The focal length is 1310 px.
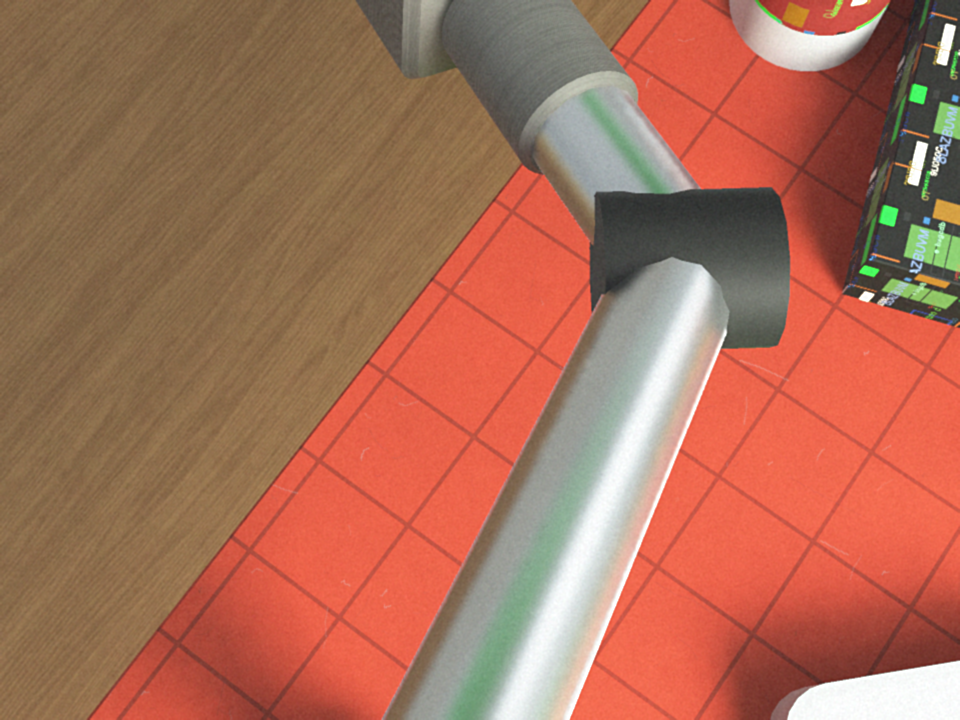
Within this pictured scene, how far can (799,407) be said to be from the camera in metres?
0.714

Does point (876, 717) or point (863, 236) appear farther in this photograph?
point (863, 236)

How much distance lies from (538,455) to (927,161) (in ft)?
1.380

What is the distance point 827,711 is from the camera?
666 millimetres

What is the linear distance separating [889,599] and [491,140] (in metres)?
1.017

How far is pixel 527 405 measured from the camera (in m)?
0.714

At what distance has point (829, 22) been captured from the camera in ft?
2.361

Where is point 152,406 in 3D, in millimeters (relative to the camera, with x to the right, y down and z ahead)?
(-377, 53, 1506)

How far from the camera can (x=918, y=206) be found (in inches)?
27.06

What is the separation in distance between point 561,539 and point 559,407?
1.97 inches

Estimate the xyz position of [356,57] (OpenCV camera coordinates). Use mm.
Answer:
(-154, -377, 1633)

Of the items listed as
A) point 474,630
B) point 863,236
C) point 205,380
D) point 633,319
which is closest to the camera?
point 474,630

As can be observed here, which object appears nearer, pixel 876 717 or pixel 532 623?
pixel 532 623

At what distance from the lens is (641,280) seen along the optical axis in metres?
0.409

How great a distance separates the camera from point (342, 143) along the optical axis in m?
1.599

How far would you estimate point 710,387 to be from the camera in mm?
717

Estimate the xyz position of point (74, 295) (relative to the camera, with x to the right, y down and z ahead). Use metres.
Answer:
(-0.478, -0.076, 1.544)

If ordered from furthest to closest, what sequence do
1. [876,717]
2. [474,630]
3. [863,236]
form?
[863,236]
[876,717]
[474,630]

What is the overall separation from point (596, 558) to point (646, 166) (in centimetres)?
15.4

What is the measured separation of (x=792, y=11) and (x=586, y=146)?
1.069 feet

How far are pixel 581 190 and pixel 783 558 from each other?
31.8 cm

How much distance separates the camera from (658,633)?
26.76 inches
